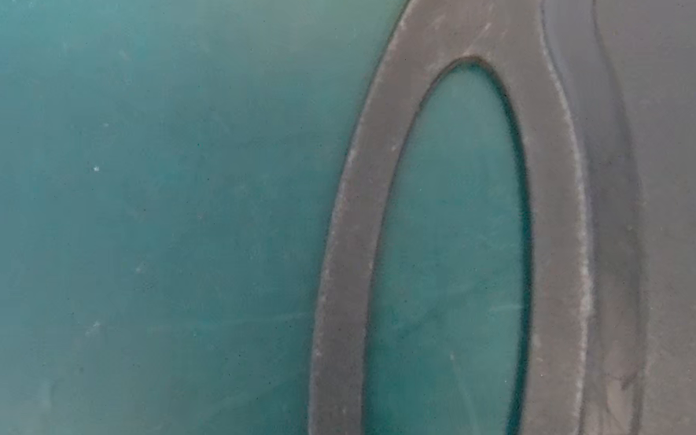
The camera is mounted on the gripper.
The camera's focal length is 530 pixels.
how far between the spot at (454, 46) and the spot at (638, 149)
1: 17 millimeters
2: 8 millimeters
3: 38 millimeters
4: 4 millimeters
3
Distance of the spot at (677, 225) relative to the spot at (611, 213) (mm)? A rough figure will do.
12 millimeters
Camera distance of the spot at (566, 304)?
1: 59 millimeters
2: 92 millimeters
2
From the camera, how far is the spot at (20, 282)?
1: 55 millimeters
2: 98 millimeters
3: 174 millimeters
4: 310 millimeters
2
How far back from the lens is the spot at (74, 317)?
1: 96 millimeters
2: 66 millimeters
1
